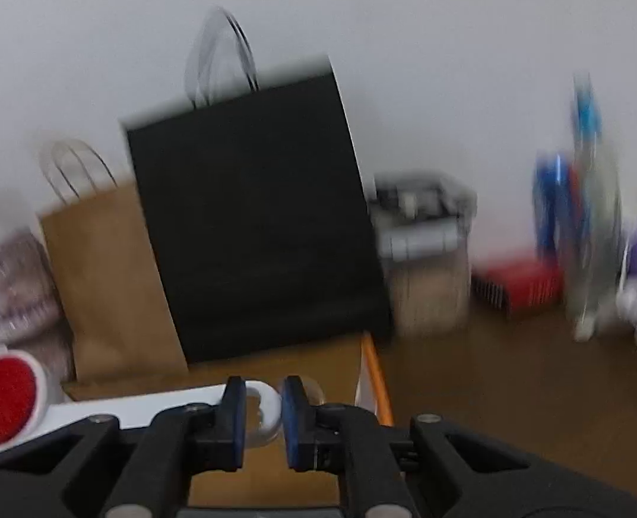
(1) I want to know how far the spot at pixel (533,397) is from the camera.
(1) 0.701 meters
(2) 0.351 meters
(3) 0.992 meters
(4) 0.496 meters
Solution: (2) 0.351 meters
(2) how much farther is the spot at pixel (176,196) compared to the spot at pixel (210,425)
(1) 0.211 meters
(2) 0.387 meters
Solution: (2) 0.387 meters
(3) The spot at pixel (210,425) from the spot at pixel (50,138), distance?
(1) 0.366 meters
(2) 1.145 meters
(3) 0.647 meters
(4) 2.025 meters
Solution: (3) 0.647 meters
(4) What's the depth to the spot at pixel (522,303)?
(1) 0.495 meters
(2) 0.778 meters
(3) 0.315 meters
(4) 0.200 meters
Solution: (1) 0.495 meters
